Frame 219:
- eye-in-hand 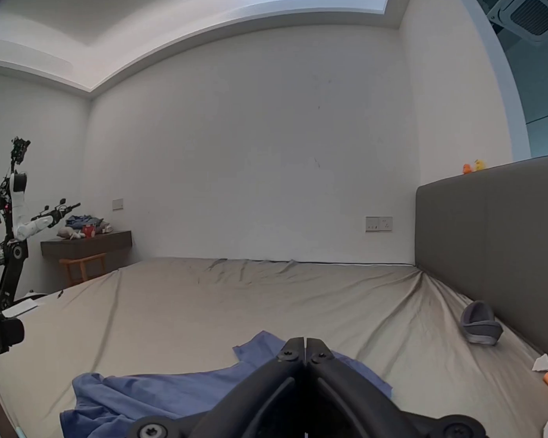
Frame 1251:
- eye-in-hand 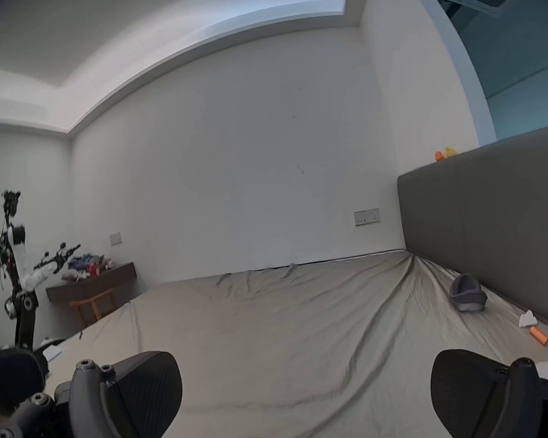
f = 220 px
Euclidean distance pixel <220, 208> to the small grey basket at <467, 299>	1.523 metres.
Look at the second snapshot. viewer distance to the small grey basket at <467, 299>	0.431 metres.
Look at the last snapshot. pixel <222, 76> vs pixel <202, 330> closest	Pixel <202, 330>.
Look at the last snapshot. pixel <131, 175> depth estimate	1.751 metres.
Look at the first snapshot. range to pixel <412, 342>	0.424 metres.
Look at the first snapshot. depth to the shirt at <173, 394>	0.316 metres.
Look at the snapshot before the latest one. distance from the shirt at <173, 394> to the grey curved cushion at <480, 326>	0.708 metres.
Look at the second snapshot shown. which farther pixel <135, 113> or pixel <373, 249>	Pixel <135, 113>.
